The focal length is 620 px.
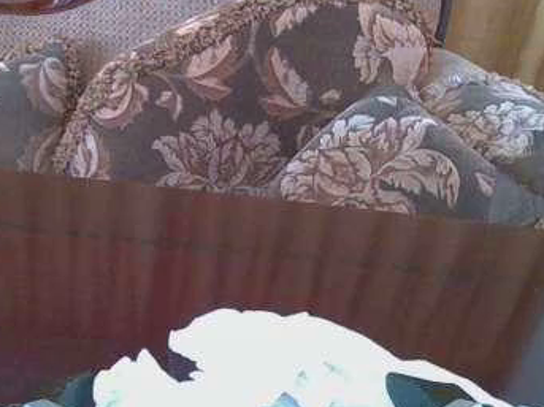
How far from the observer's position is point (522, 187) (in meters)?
0.870

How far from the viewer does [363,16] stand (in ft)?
4.128

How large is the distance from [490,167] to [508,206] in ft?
0.241

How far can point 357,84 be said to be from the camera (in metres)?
1.272

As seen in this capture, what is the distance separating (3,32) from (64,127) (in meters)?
0.293

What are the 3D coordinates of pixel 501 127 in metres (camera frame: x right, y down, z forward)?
(0.377, -0.124, 1.075)

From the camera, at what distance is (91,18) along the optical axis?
1.436 m

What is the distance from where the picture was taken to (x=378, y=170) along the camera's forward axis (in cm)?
92.6

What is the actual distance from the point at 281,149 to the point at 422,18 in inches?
15.44

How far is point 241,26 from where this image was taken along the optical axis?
4.109 feet

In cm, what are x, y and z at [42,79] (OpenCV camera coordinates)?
(-49.1, -26.5, 129.9)

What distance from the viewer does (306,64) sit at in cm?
126.2

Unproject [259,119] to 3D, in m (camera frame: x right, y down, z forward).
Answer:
(-0.028, -0.169, 1.273)

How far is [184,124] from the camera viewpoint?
1.253 meters

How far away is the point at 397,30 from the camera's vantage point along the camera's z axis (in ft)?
4.185

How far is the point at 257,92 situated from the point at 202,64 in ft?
0.410

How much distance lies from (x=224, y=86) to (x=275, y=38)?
135 millimetres
